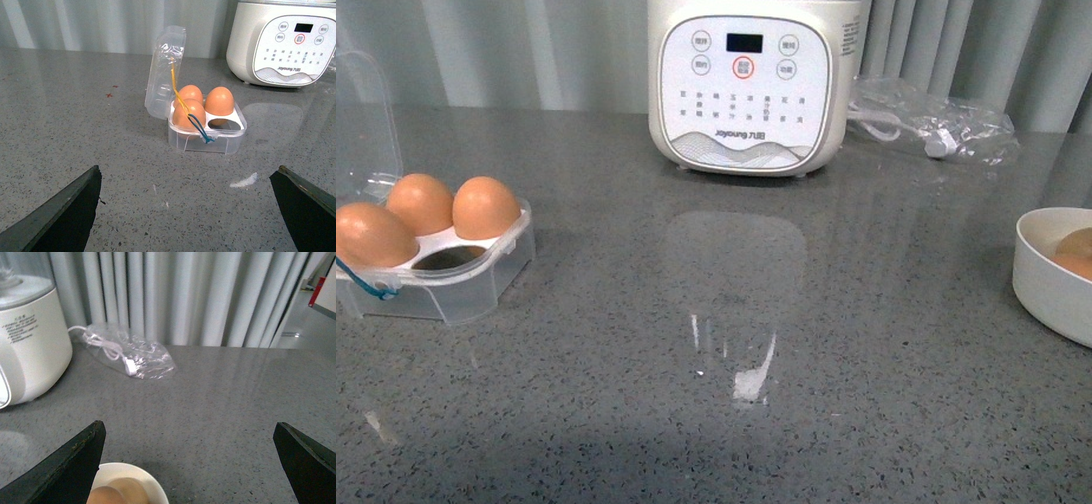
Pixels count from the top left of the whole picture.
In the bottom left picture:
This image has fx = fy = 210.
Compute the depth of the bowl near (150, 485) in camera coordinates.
~22.1 cm
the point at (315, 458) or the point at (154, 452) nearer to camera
The point at (315, 458)
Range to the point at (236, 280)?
~52.1 cm
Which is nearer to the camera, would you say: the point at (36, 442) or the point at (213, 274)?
The point at (36, 442)
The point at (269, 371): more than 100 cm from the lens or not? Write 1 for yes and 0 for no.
0
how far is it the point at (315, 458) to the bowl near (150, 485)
~18.4 cm
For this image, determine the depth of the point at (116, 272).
~46.4 cm
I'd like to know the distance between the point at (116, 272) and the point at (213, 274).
~22.9 cm
